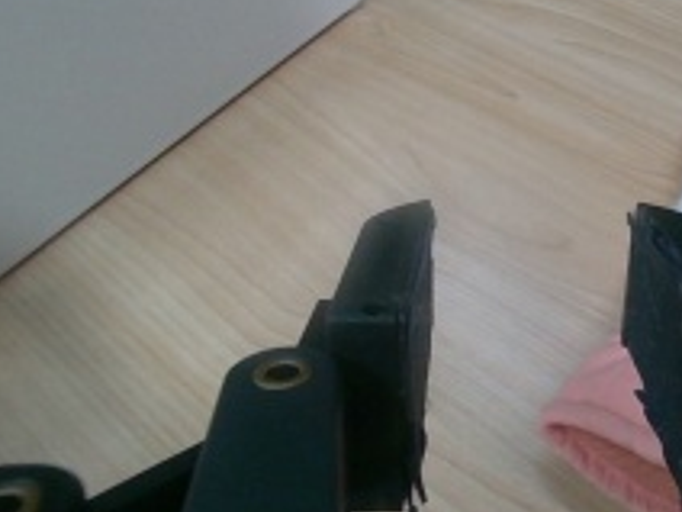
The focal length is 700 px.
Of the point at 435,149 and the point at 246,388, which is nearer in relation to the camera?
the point at 246,388

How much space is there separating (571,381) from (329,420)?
18.1 centimetres

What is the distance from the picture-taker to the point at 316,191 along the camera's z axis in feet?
1.104

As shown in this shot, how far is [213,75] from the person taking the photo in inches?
14.37

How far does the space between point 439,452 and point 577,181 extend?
5.36 inches

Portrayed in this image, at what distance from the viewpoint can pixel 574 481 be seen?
9.20 inches

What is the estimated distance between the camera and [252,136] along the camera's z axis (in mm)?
367

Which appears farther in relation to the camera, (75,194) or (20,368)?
(75,194)

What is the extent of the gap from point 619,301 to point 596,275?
15 millimetres

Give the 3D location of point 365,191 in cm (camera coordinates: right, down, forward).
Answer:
(1.2, -3.0, 33.0)

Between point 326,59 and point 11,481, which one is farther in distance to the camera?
point 326,59

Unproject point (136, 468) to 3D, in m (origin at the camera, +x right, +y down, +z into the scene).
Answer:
(-0.074, 0.079, 0.279)

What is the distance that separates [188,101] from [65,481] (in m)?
0.318

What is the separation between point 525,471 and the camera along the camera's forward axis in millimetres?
240

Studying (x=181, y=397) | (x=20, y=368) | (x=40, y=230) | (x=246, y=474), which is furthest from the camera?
(x=40, y=230)

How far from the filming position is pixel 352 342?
0.246ft

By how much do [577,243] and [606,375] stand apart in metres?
0.084

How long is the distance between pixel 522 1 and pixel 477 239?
0.167 meters

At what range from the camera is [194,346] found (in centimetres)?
30.3

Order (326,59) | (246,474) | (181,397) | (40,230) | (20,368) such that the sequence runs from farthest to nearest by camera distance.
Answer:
(326,59) > (40,230) > (20,368) > (181,397) > (246,474)

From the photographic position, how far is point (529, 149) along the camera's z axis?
0.321 m

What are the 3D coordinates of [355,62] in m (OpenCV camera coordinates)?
(0.009, -0.106, 0.382)

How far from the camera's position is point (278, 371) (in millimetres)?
73
